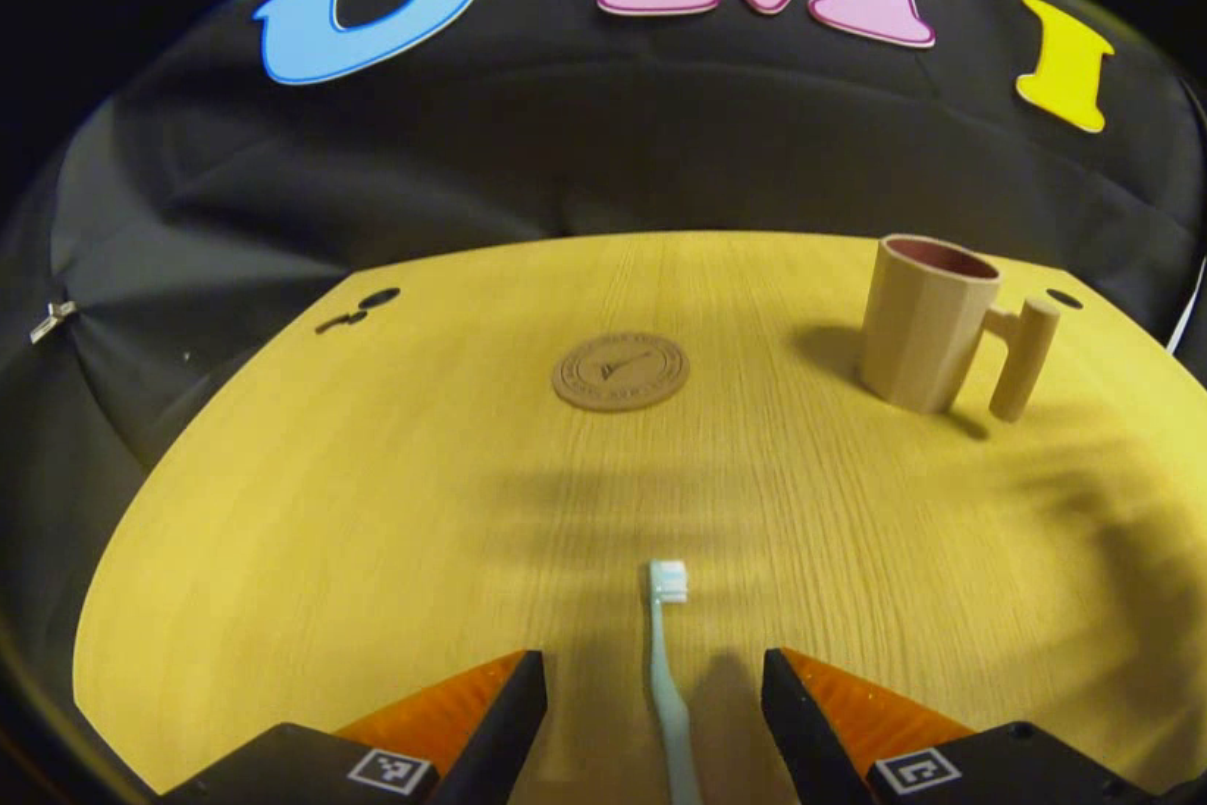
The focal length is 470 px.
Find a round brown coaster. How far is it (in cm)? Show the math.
Pixel: (623, 373)
Edges: (552, 372), (689, 372)
Apparent size = 689 - 552 = 137 px
Real size ~ 9.6 cm
Depth = focal length * real size / apparent size = 470 * 9.6 / 137 = 32.9 cm
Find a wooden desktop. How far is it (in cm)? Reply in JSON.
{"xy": [422, 500], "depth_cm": 23.6}
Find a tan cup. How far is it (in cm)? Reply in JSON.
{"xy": [928, 323], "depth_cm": 22.7}
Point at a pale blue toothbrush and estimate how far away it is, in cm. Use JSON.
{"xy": [673, 735], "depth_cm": 14.3}
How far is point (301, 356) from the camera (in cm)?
37.4
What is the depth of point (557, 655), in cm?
17.3
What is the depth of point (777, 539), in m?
0.213
